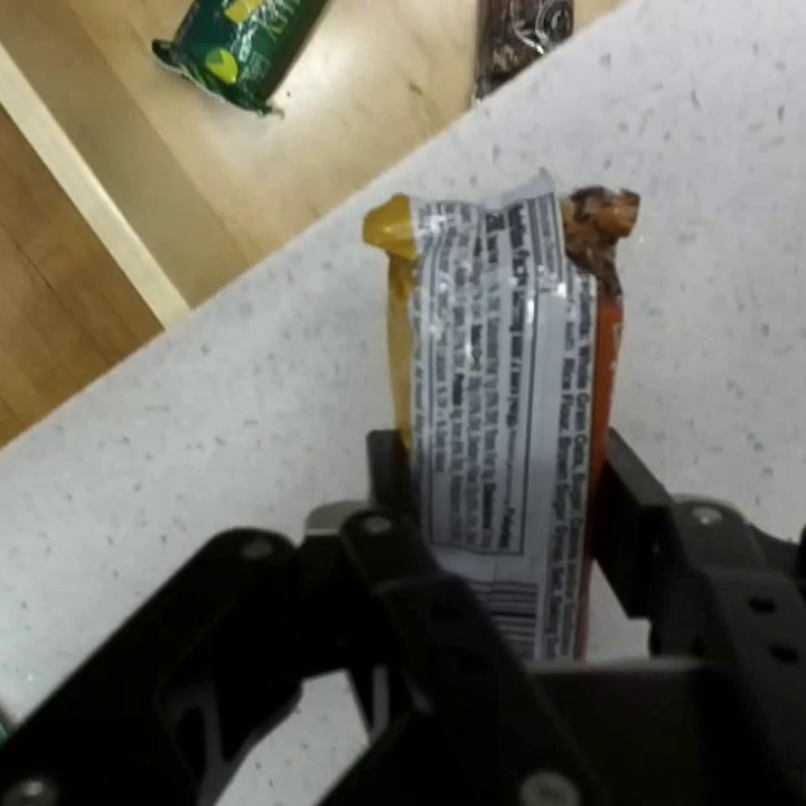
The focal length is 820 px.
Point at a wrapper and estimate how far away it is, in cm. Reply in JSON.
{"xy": [504, 289], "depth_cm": 13.8}
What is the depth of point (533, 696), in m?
0.080
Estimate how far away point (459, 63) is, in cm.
33.6
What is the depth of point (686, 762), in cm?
8.1
